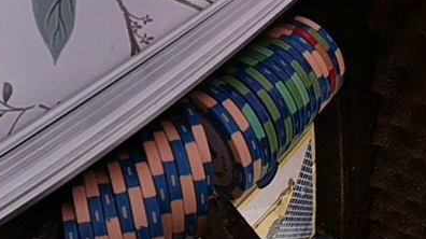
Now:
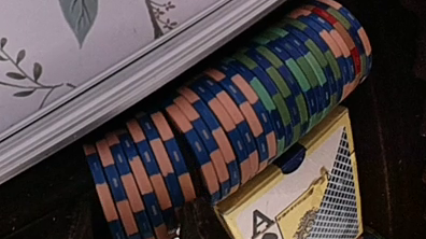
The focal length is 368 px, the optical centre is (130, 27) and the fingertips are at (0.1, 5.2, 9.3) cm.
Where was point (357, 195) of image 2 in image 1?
[314, 200]
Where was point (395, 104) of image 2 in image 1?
[355, 117]
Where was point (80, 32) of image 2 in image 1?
[55, 48]
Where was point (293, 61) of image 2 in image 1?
[282, 84]
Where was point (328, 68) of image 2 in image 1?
[311, 88]
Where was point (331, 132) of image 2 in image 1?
[300, 146]
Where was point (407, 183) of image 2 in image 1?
[357, 187]
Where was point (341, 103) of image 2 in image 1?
[313, 119]
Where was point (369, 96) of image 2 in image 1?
[334, 110]
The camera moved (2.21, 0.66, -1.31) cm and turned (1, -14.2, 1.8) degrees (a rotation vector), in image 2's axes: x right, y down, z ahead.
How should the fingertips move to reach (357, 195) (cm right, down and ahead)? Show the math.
Match in image 1: (314, 200)
Lens distortion: too large to triangulate
Estimated depth ≈ 13.8 cm
Right of the camera ≈ 10.7 cm
Down from the camera ≈ 7.9 cm
Offset = (right, down, depth) − fingertips = (10.7, 7.9, 13.8) − (0.1, 5.2, 9.3) = (10.6, 2.7, 4.5) cm
Between the fingers? no
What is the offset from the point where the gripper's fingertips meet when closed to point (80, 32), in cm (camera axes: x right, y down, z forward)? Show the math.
Match in image 1: (55, 48)
Lens distortion: small
Without the rotation = (55, 48) rotated by (-1, 14.2, -1.8) degrees = (148, 55)
Shift in x = 148 − 80 = 68 px
Pixels from centre = 148 − 130 = 18 px
Depth = (focal length × move right − pixels from centre × move ahead) / shift = (368 × 2.21 − 18 × (-1.31)) / 68 = (813.28 − (-23.58)) / 68 = 836.86 / 68 = 12.3 cm
Right of the camera = (x − centre x) × depth / focal length = (80 − 130) × 12.3 / 368 = -1.7 cm
Down from the camera = (y − centre y) × depth / focal length = (32 − 27) × 12.3 / 368 = 0.2 cm
Offset = (right, down, depth) − fingertips = (-1.7, 0.2, 12.3) − (0.1, 5.2, 9.3) = (-1.8, -5.0, 3.0) cm
Between the fingers? no
